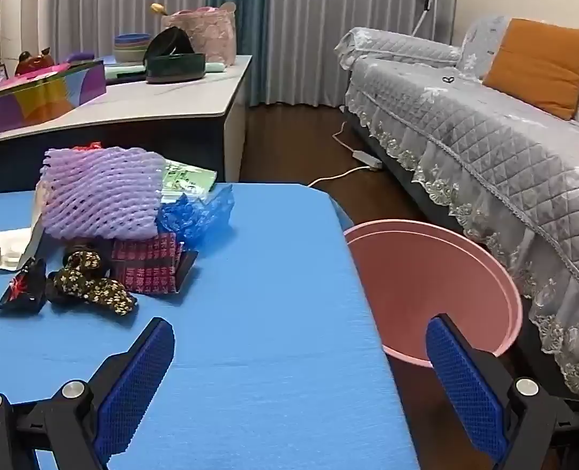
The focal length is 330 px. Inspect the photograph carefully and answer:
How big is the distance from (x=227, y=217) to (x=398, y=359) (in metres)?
0.215

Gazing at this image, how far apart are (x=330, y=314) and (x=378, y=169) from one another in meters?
1.126

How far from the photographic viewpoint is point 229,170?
1.655ft

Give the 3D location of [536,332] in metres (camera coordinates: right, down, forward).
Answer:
(0.454, 0.182, 0.463)

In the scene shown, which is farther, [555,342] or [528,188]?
[528,188]

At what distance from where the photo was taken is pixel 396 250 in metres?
0.463

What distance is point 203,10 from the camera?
775mm

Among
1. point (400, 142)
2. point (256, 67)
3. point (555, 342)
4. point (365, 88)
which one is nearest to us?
point (555, 342)

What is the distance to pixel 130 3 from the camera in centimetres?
161.5

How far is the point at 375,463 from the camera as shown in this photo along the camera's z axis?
0.527 feet

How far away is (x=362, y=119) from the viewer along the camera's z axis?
1390mm

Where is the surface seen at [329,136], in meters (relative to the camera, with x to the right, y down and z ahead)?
(0.206, -0.505, 1.636)

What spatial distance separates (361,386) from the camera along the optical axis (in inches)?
8.20

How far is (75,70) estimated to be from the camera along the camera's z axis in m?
0.447

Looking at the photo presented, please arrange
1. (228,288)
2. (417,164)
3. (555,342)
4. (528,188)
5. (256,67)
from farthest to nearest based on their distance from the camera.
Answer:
(256,67)
(417,164)
(528,188)
(555,342)
(228,288)

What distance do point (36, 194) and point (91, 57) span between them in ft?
2.688

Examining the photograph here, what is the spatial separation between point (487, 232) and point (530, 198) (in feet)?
0.508

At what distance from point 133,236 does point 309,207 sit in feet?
0.714

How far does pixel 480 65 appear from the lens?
1.363 metres

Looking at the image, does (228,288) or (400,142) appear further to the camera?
(400,142)

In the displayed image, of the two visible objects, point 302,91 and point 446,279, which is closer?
point 446,279

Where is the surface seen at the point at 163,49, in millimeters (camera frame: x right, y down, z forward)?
(-322, -469, 695)

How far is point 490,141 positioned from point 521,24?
1002 mm
